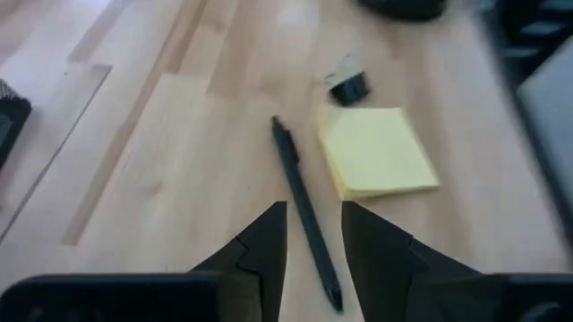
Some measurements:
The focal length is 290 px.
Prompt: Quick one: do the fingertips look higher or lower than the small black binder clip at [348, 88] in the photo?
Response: Lower.

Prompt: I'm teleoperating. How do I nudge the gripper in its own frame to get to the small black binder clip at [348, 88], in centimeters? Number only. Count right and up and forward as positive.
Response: (4.2, 3.1, 16.6)

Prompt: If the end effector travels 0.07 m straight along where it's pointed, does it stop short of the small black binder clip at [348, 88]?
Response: Yep.

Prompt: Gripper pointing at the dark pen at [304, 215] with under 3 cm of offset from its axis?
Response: Nope.

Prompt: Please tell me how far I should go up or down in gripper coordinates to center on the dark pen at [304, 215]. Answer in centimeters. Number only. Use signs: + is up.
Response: -4.4

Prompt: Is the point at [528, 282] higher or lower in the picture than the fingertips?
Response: Lower.

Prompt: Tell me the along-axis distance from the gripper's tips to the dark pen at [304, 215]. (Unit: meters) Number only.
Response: 0.076

